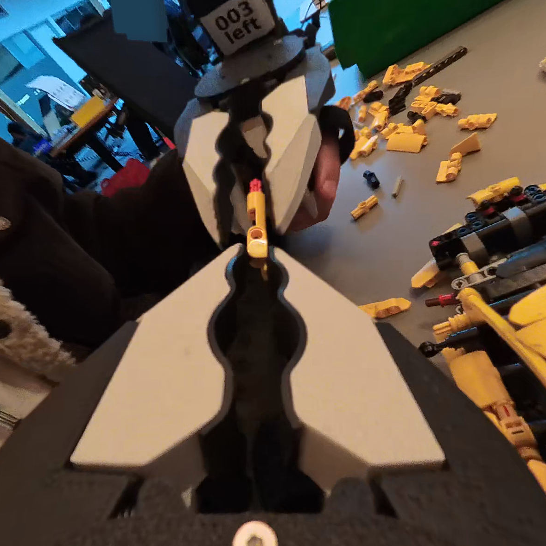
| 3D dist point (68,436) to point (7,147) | 40 cm |
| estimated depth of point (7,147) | 36 cm |
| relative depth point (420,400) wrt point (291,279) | -4 cm |
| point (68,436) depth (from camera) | 7 cm |
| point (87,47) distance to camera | 103 cm |
